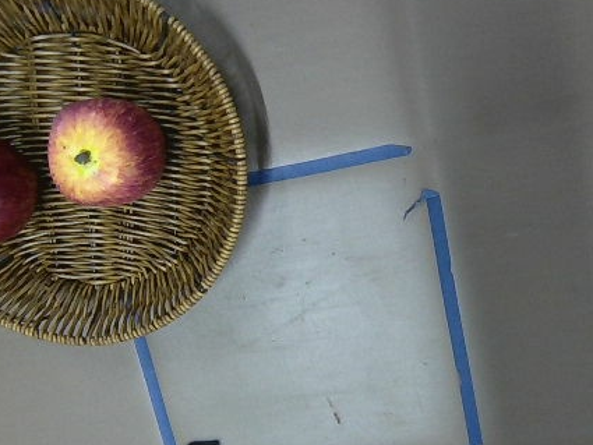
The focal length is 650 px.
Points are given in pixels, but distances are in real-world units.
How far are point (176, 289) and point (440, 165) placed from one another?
0.20m

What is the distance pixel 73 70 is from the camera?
459 millimetres

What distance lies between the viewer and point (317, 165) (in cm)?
45.1

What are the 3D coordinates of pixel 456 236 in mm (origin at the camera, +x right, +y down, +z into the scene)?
(112, 10, 446)

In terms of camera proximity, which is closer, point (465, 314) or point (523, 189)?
point (523, 189)

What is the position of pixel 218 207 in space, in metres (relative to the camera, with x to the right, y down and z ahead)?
(-0.053, -0.010, 0.452)

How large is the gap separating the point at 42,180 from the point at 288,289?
188mm

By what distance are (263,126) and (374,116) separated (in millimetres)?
76

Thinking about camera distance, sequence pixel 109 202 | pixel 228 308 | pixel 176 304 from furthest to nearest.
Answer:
1. pixel 228 308
2. pixel 176 304
3. pixel 109 202

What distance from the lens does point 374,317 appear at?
471mm

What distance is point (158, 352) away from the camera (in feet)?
1.66

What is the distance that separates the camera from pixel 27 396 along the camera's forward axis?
53.4cm

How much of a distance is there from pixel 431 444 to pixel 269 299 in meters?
0.17

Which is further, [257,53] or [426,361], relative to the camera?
[426,361]

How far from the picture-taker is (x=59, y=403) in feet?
1.74

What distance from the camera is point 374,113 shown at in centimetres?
43.6

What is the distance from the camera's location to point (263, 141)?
45.4 cm

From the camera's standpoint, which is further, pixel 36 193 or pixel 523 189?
pixel 36 193

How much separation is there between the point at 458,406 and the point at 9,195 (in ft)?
1.12

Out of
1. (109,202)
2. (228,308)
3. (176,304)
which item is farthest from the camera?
(228,308)

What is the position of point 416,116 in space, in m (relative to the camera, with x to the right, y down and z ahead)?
(0.080, -0.071, 0.432)

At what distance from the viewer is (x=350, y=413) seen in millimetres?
493

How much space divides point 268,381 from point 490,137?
0.24 m
